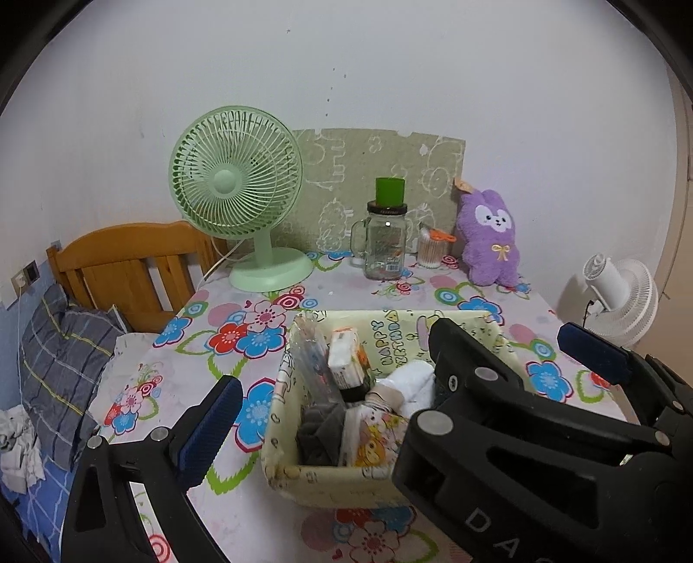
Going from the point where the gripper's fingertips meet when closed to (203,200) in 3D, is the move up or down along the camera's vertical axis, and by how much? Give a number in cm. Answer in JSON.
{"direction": "up", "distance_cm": 18.5}

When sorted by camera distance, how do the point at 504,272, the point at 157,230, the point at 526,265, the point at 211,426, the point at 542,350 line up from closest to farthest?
the point at 211,426
the point at 542,350
the point at 504,272
the point at 157,230
the point at 526,265

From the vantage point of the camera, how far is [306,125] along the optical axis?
461 mm

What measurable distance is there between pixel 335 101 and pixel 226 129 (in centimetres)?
27.0

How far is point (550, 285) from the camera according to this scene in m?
0.649

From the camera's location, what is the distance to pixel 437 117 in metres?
0.440

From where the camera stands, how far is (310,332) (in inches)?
9.10

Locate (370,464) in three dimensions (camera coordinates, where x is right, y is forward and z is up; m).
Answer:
(0.014, 0.151, -0.105)

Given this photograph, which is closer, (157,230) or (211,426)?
(211,426)

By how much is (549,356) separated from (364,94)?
584mm

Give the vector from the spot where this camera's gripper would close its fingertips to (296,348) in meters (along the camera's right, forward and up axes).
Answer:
(-0.042, 0.080, -0.002)

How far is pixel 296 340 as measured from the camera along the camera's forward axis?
0.215m

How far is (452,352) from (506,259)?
18.61 inches

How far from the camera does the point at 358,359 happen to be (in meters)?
0.214

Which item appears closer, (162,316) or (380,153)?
(380,153)

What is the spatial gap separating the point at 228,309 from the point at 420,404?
34.1cm

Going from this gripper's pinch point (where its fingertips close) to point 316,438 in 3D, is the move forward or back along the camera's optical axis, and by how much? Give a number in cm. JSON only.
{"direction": "forward", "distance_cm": 4.1}

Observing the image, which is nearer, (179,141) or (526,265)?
(179,141)

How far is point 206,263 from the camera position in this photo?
0.586 m

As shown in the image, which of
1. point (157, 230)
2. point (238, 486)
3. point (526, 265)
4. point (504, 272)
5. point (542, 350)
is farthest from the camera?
point (526, 265)

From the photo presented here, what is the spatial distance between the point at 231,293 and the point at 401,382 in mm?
363

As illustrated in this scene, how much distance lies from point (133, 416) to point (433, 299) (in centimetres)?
48.9

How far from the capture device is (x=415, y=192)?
1.770ft

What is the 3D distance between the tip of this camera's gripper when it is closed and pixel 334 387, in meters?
0.099

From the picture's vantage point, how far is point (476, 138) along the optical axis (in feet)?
1.500

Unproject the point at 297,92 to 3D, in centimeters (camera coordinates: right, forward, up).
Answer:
(-10.7, 41.7, 43.4)

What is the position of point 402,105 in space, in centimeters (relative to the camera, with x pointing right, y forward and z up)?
(10.9, 43.2, 40.7)
